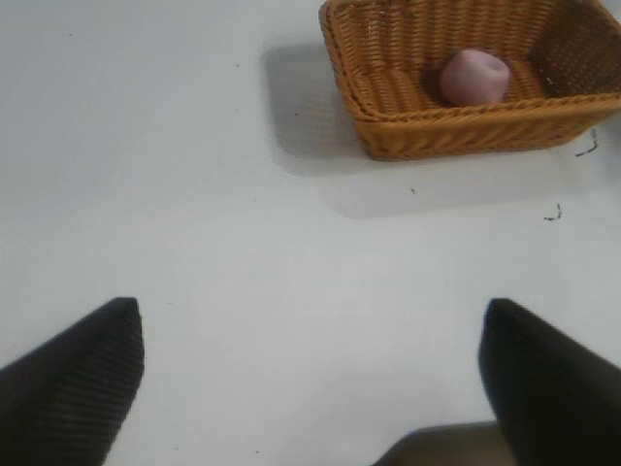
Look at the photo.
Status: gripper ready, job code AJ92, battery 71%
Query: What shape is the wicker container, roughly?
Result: Rectangular, with sloping sides
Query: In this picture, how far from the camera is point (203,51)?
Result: approximately 20.6 in
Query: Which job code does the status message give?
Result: AJ92
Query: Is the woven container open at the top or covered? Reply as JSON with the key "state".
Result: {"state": "open"}
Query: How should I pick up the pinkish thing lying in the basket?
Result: Grip it gently from above
